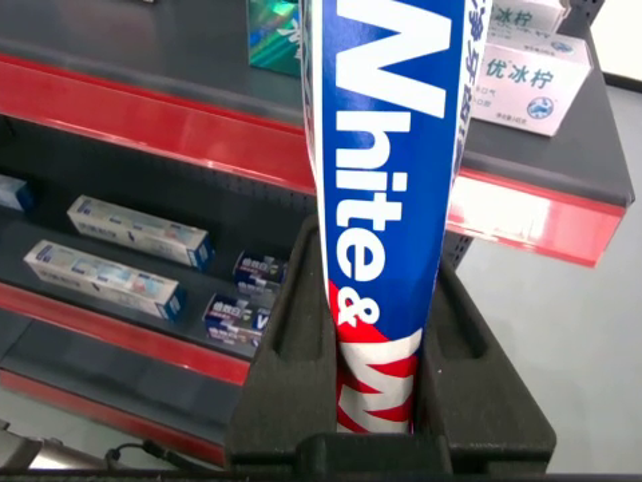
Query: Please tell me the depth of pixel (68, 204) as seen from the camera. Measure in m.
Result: 0.848 m.
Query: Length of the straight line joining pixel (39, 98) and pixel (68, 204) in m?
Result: 0.603 m.
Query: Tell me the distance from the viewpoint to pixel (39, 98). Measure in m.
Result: 0.316 m.
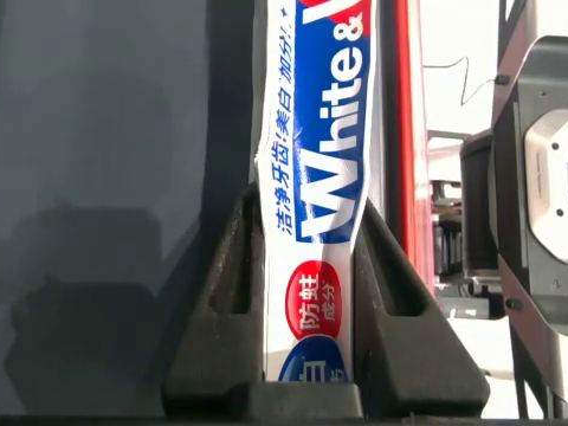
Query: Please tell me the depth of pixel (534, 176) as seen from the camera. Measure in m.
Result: 0.370 m.
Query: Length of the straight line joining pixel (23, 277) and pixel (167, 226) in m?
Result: 0.052 m.
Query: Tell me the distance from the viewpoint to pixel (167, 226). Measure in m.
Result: 0.136 m.
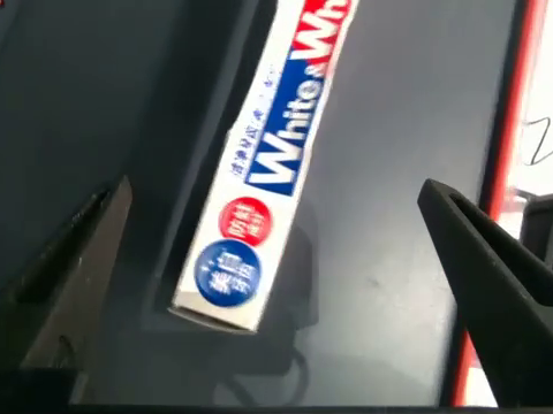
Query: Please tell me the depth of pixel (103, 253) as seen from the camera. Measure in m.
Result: 0.101 m.
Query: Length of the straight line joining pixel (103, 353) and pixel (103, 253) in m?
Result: 0.103 m.
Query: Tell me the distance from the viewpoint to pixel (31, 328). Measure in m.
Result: 0.068 m.
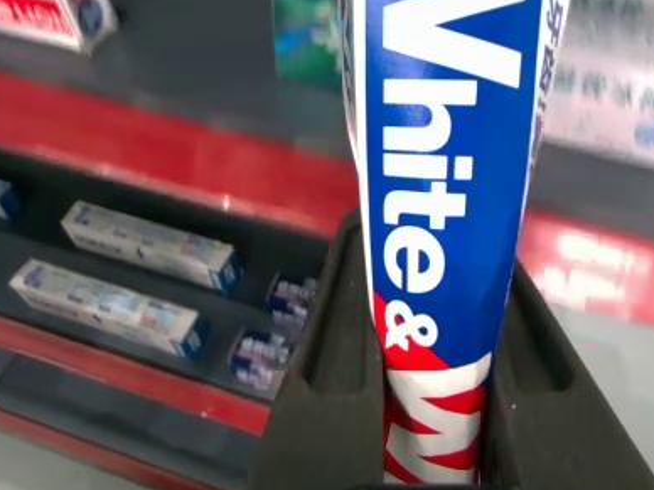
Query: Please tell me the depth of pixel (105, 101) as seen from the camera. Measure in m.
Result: 0.318 m.
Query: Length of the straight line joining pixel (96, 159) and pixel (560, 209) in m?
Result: 0.242 m.
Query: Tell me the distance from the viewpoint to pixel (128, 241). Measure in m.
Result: 0.799 m.
